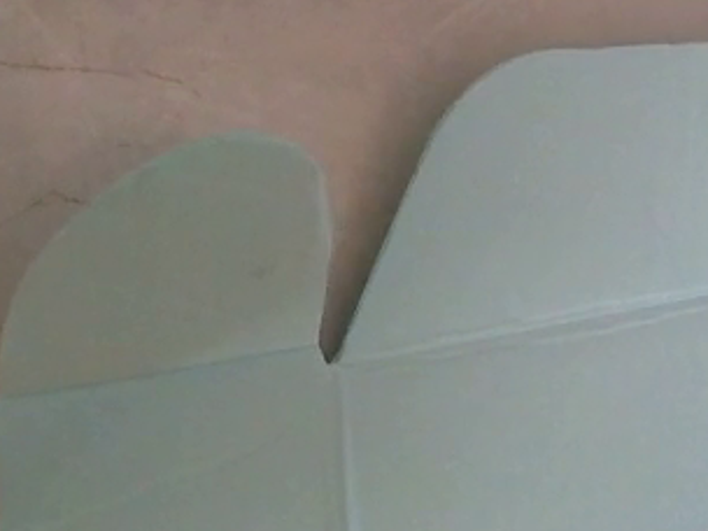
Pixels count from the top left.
Quick one: depth of the surface at column 331, row 255? (in centimeters) Reply in plain English. Roughly 11.9 centimeters from the viewpoint.
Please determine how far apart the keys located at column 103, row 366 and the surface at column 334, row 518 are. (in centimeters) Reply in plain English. The camera can't see the keys from here.
